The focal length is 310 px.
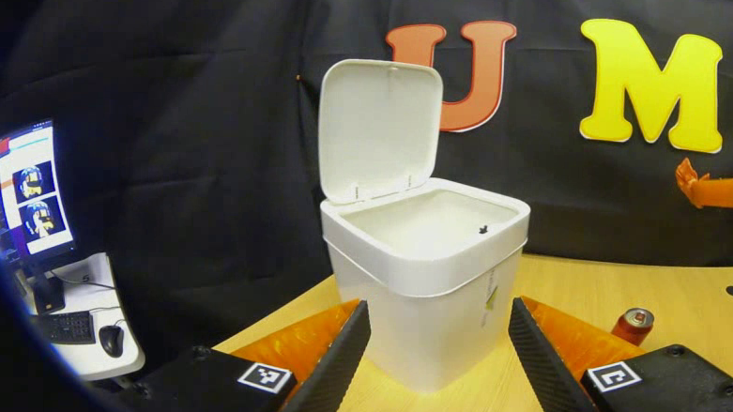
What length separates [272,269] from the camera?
896mm

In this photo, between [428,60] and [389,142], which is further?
[428,60]

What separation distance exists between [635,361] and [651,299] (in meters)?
0.62

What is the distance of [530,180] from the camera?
21.82 inches

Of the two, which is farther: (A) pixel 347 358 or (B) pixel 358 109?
(B) pixel 358 109

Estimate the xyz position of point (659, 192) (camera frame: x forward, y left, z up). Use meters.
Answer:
(0.394, -0.585, 0.016)

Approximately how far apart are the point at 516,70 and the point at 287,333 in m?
0.63

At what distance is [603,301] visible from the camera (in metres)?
0.43

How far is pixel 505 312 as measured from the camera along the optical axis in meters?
0.35

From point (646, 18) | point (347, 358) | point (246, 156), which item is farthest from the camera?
point (246, 156)

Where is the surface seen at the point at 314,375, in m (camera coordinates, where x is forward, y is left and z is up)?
(0.087, 0.022, -0.065)

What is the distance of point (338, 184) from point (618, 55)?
0.59 m

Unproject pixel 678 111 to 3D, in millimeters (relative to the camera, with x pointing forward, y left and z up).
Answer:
(314, -589, 205)

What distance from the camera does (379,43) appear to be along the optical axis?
0.64 meters

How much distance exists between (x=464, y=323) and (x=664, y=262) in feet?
2.05

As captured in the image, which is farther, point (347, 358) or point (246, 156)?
point (246, 156)

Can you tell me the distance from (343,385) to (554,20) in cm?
71.3

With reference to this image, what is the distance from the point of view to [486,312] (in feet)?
1.00

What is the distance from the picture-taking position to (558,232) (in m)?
0.58

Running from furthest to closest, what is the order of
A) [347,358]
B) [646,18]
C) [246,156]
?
[246,156], [646,18], [347,358]

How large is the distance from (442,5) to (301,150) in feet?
1.89

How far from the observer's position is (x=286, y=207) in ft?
2.85

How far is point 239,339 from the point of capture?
1.409 feet
